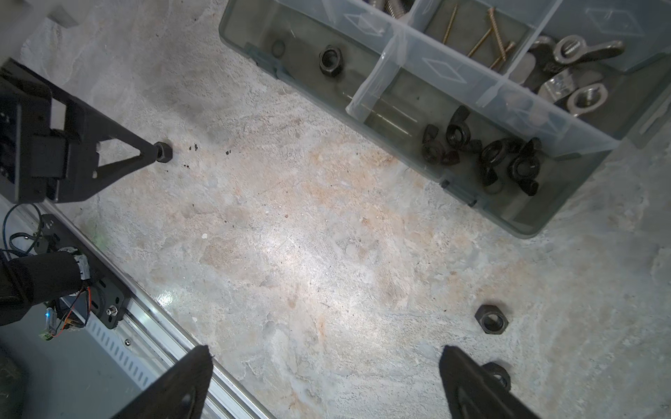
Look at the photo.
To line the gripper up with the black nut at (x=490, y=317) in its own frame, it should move 15.3 centimeters right and 7.7 centimeters down.
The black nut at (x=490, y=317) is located 19.4 centimeters from the end effector's fingertips.
